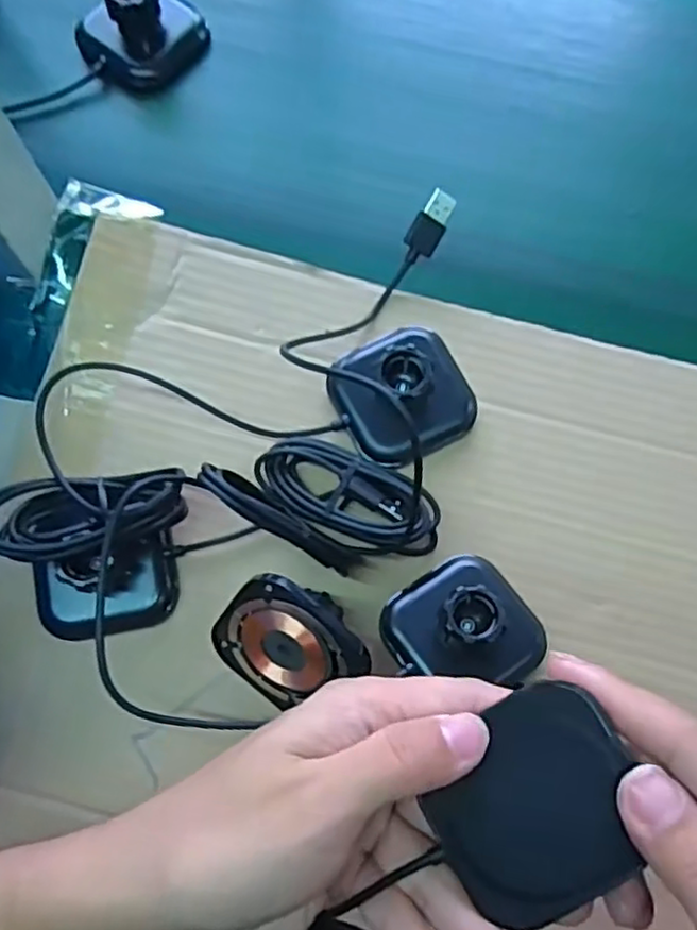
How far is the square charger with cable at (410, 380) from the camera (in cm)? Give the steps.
Edges: (371, 341), (433, 453)
Real size: about 5.8 cm
Size in the image = sqrt((433 - 371)^2 + (453 - 341)^2) = 128 px
Focal length: about 740 px
Depth = focal length * real size / size in the image = 740 * 5.8 / 128 = 33.5 cm
